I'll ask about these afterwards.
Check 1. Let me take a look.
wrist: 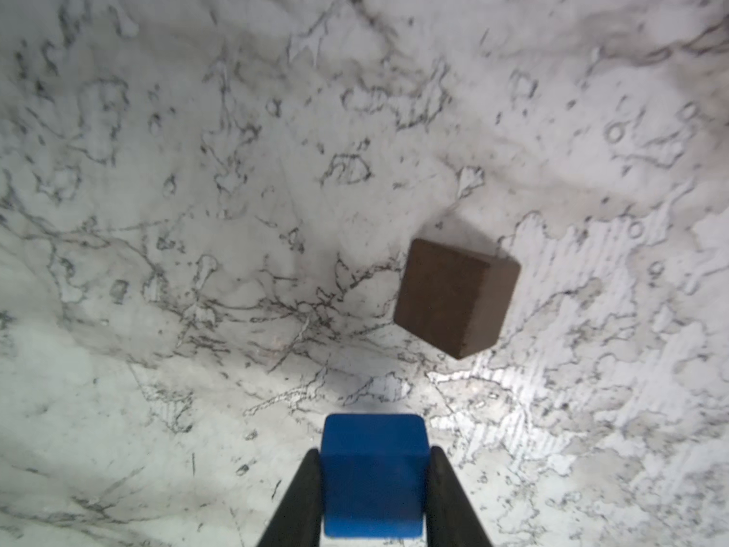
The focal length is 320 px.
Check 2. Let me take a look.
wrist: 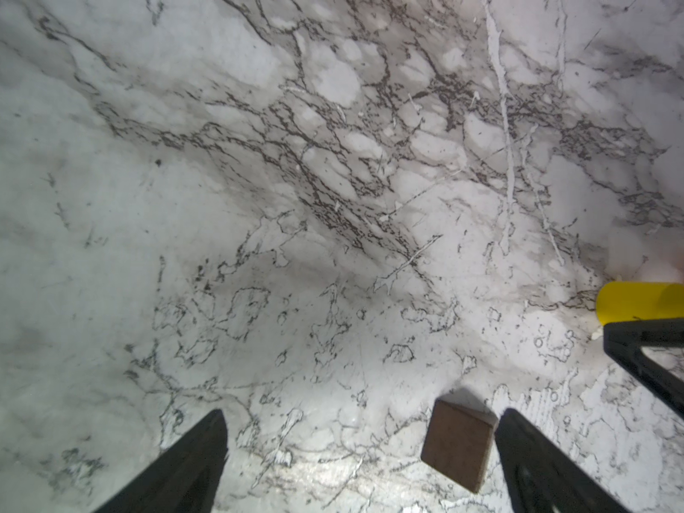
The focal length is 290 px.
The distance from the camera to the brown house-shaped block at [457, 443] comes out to 0.133 m.
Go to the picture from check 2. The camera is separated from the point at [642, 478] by 0.163 m.
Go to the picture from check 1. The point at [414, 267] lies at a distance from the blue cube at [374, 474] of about 0.058 m.
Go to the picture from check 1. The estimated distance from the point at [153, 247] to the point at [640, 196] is 0.163 m.
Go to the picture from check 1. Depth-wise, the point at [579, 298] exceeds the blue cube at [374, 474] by 0.029 m.
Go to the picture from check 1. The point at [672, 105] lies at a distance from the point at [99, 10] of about 0.171 m.
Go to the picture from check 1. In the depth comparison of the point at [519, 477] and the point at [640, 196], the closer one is the point at [640, 196].
